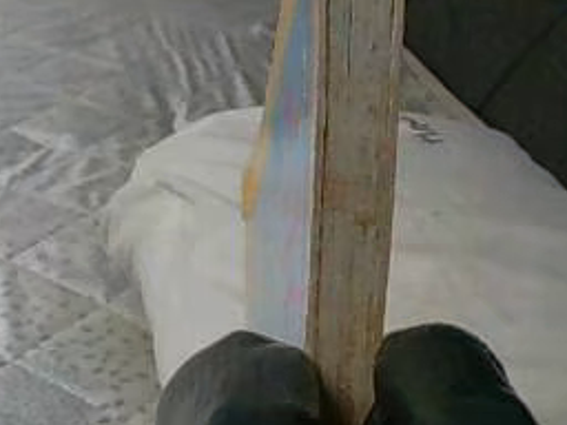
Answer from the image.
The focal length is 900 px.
pixel (102, 173) further from lens than pixel (60, 21)
Yes or no? no
Taking depth into account, what's the distance between pixel (138, 211) and pixel (565, 5)? It's about 45.6 centimeters.
Find the distance between pixel (306, 392) and the camera. Maybe 8.2 centimeters.
What is the distance between the camera and pixel (138, 211)? Around 63.4 centimeters.
